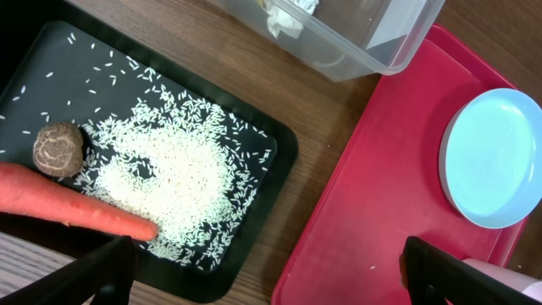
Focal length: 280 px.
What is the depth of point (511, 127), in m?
0.38
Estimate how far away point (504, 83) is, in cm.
36.8
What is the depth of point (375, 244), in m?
0.34
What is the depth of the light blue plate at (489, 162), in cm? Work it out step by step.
Real span ≈ 18.4 cm
Edge pixels: (490, 91), (490, 228)
Apparent span = 228 - 91 = 137 px
Depth = focal length × real span / apparent span = 280 × 18.4 / 137 = 37.6 cm
